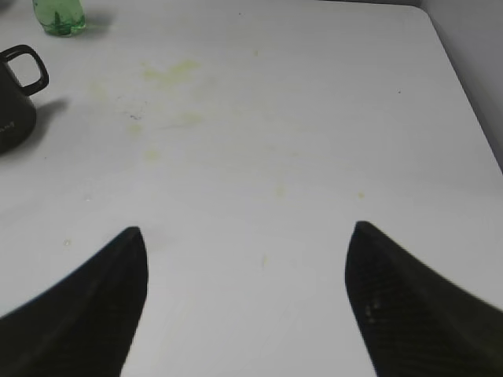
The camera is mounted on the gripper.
### How far ahead of the fingertips, along the approach axis, is the handle seen at (14, 51)?
30.8 cm

### How far does the black mug seen at (18, 113) sit from the gripper fingertips?
36.8 cm

### How far should you strafe to line up with the handle seen at (14, 51)?
22.7 cm to the left

